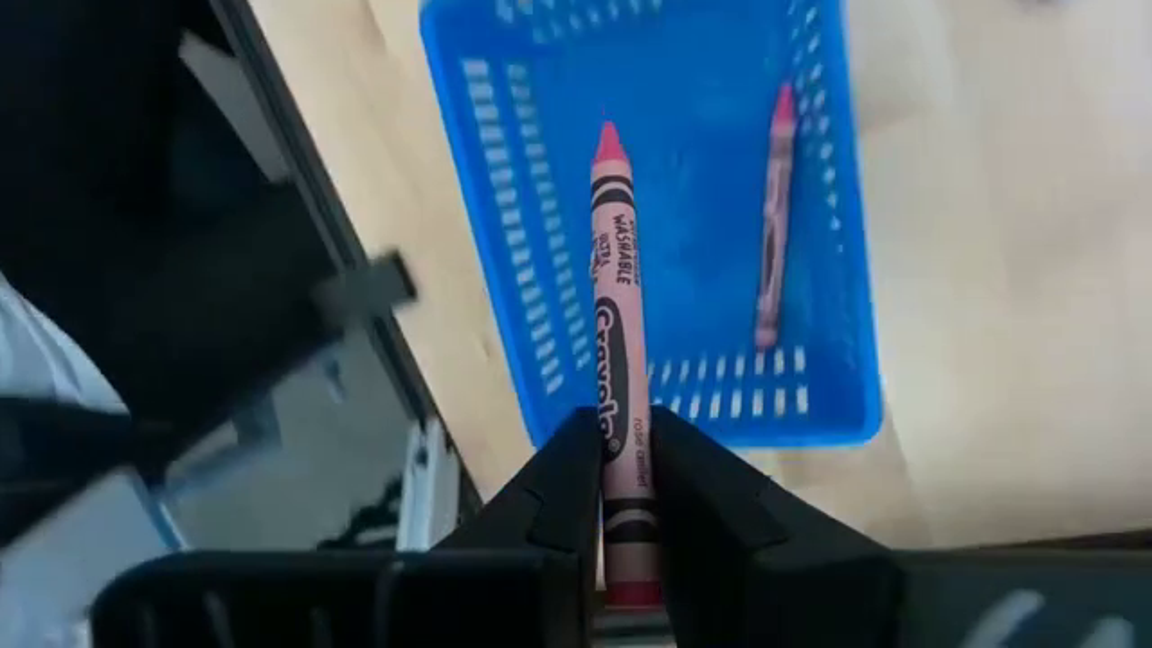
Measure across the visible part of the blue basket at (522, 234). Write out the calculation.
Real size: about 11.2 cm
Edges: (475, 239), (860, 200)
Apparent size = sqrt((860 - 475)^2 + (239 - 200)^2) = 387 px
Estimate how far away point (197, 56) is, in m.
0.27
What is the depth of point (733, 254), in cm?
21.6
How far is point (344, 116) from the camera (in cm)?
25.7
